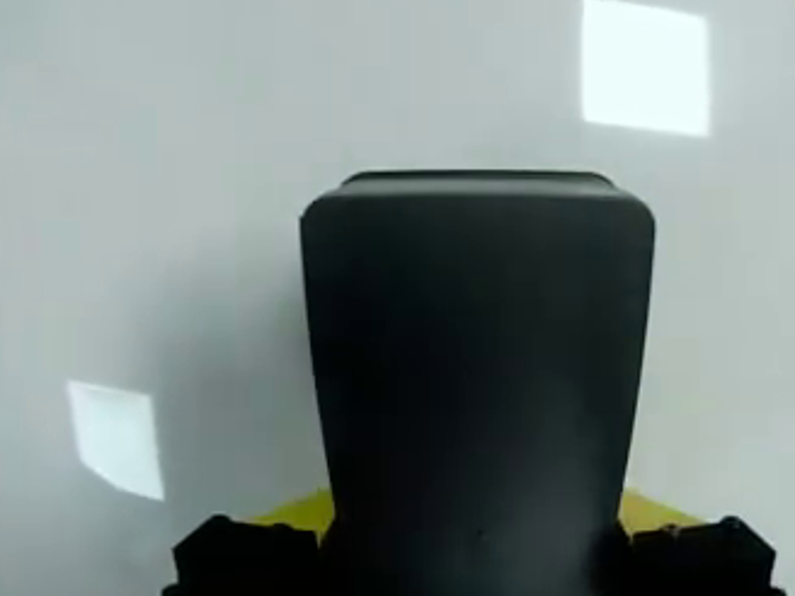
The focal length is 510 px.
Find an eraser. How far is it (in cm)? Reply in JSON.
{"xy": [478, 447], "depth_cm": 7.7}
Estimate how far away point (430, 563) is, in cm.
8.3
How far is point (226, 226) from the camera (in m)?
0.11
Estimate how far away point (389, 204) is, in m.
0.07
